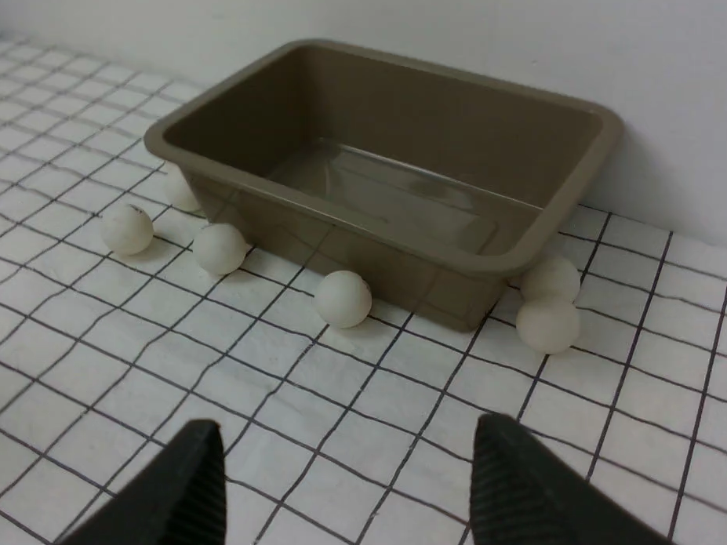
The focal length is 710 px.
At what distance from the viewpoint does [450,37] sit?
1.908ft

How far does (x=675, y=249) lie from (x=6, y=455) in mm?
503

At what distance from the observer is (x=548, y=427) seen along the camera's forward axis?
436 millimetres

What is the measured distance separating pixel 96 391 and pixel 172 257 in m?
0.15

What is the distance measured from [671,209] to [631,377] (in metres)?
0.18

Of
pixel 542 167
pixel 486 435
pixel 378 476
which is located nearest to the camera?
pixel 486 435

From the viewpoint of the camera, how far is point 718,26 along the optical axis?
492mm

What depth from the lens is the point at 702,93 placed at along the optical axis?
1.709ft

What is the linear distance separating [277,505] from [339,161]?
1.237 ft

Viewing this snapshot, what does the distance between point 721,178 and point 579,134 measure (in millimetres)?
109

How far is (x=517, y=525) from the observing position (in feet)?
0.32

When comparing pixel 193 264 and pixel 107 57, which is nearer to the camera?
pixel 193 264

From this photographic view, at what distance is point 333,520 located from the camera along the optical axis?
0.39m

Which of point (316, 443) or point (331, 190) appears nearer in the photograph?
point (316, 443)

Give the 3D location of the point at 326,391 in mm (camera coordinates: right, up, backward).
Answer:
(-24, -78, -465)

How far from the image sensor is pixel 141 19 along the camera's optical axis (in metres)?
0.73

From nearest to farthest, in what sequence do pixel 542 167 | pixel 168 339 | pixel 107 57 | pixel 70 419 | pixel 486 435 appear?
pixel 486 435, pixel 70 419, pixel 168 339, pixel 542 167, pixel 107 57

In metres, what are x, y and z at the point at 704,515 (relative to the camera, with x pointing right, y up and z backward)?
(0.181, -0.129, -0.387)

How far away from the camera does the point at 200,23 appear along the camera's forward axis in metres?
0.69

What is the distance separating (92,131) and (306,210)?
42.3 centimetres

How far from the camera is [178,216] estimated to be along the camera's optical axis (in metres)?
0.63

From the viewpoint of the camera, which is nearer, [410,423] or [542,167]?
[410,423]

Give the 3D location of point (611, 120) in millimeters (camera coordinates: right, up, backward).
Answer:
(180, 111, -533)
